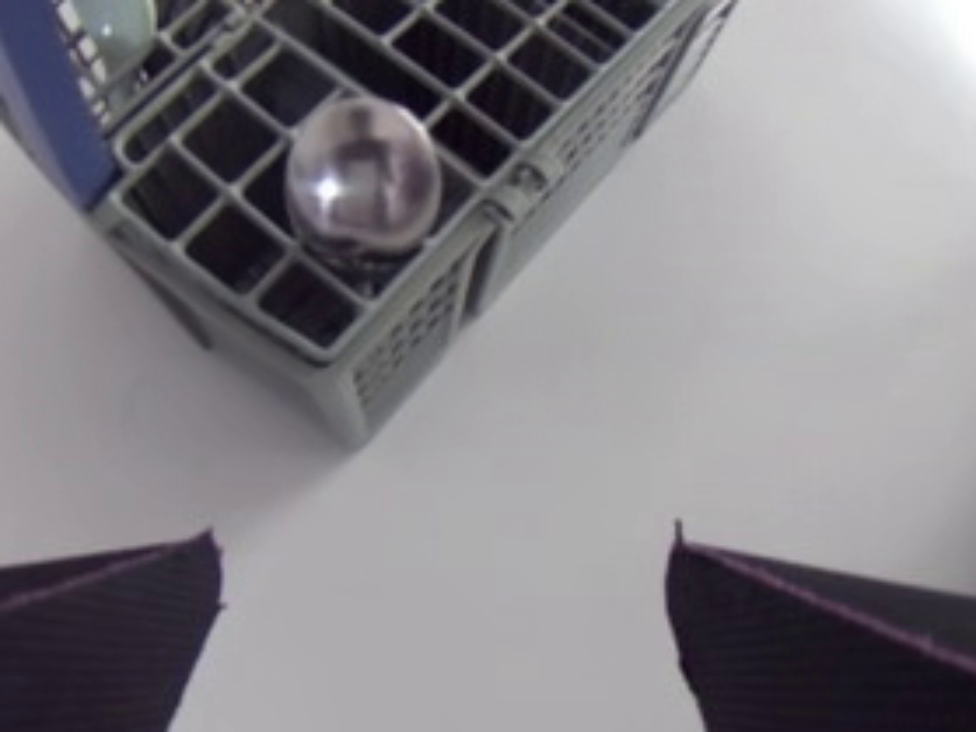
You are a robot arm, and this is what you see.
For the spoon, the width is 2.9 centimetres.
